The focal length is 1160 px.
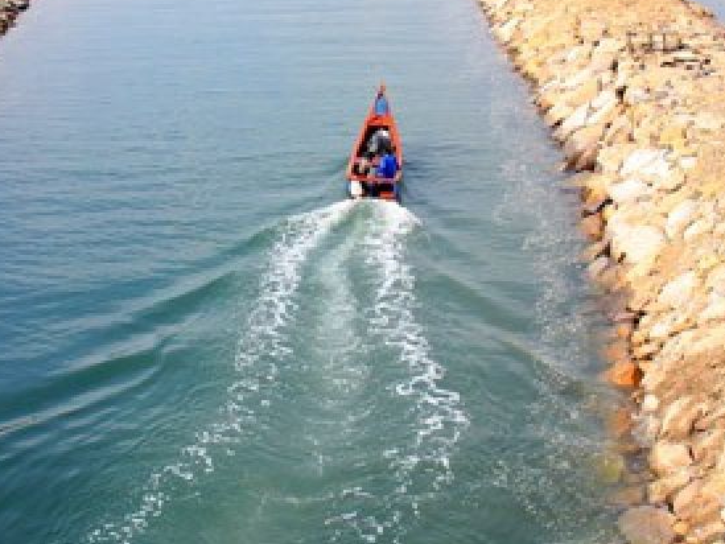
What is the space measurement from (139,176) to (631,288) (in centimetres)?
1071

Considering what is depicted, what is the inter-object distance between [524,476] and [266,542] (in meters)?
3.23

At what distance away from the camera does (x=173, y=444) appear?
1498 centimetres

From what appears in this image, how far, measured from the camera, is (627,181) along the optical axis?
2128 centimetres

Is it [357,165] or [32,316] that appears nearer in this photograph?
[32,316]

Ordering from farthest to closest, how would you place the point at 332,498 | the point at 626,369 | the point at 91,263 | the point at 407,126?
the point at 407,126
the point at 91,263
the point at 626,369
the point at 332,498

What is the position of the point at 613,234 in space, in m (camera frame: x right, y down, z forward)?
(4.29, -0.66, 19.93)

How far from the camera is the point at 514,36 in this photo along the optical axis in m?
34.4

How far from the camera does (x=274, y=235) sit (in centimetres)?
2078

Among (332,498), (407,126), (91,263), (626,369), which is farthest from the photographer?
(407,126)

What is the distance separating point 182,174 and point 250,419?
972 centimetres

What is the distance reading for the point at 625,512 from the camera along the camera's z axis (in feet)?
44.3

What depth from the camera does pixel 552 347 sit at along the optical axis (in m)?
17.2

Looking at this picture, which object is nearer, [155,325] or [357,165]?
[155,325]

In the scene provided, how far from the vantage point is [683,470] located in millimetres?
13751

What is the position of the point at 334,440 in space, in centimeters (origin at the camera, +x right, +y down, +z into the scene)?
(-35, 210, 1487)

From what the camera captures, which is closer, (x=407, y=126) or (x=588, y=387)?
(x=588, y=387)

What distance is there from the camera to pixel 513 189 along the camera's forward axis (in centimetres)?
2326

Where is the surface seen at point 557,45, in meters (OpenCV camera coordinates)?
(5.29, -6.13, 31.06)

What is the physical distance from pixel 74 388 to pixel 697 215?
994 cm

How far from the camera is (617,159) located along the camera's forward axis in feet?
74.1

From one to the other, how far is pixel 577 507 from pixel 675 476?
121 centimetres

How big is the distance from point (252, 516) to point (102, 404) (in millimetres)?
3392
